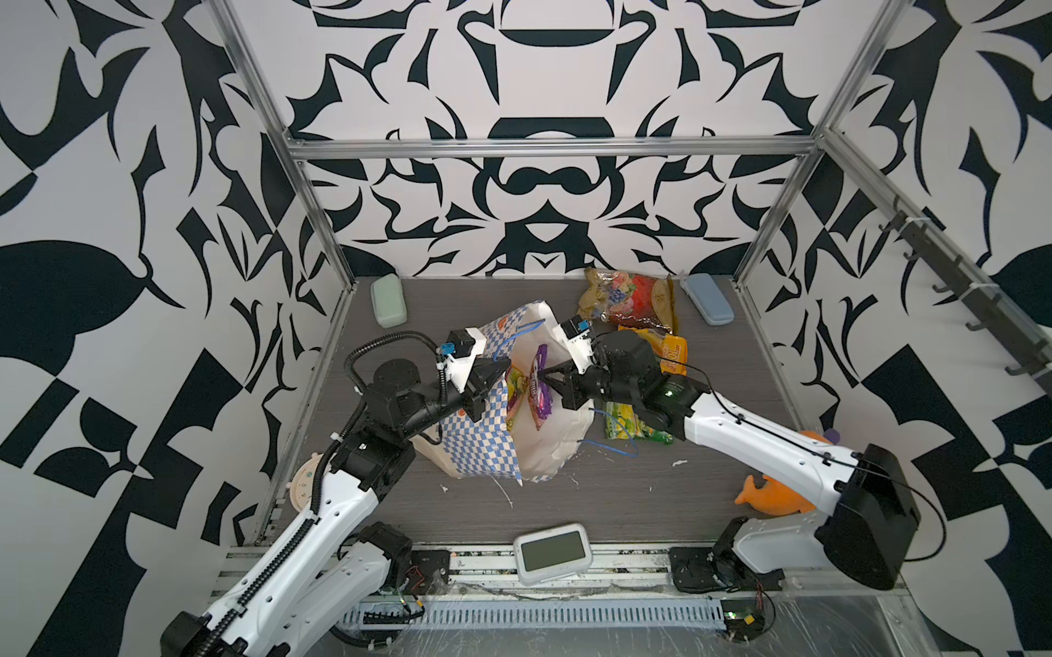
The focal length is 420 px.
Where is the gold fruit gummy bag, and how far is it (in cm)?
(606, 295), 114.2 cm
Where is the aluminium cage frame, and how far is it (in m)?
(811, 146), 0.938 m
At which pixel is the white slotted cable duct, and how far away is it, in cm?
(508, 613), 71.7 cm
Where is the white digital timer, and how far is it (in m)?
(542, 557), 0.735 m
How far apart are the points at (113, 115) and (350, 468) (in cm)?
58.3
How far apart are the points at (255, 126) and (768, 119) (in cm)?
112.0
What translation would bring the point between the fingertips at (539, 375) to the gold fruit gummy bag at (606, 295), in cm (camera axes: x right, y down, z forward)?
19.5, -16.9, 37.7
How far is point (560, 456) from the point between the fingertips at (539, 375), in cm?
15.2
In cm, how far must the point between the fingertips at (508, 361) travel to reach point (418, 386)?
19.4
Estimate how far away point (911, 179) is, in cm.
72.1
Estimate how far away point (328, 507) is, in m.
0.479
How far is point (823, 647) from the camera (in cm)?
68.4
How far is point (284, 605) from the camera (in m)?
0.439
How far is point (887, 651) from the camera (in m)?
0.694
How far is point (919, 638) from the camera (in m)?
0.702
